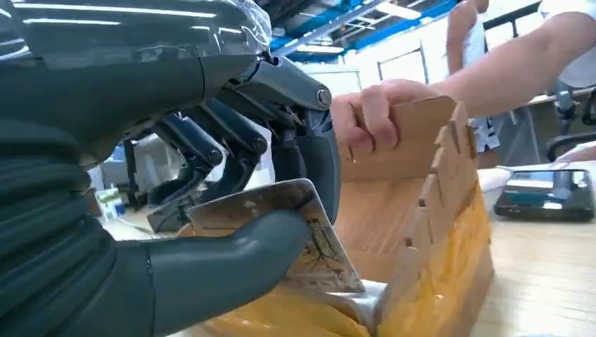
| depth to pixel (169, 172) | 122.6 cm |
